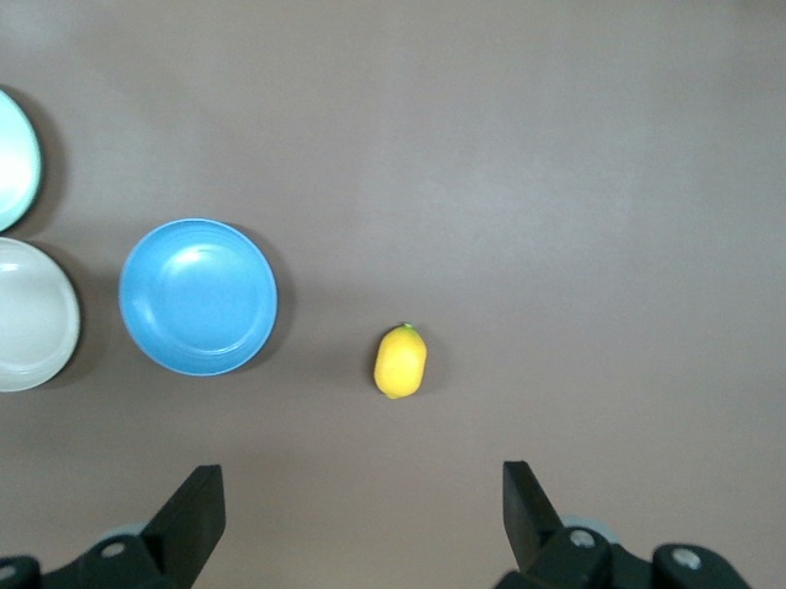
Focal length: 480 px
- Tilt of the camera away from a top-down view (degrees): 7
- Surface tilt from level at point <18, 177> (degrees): 5
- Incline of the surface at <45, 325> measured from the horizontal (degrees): 1
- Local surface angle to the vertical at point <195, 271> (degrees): 89
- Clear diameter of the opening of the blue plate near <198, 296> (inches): 7.4
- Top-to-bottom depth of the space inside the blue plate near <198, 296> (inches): 0.6
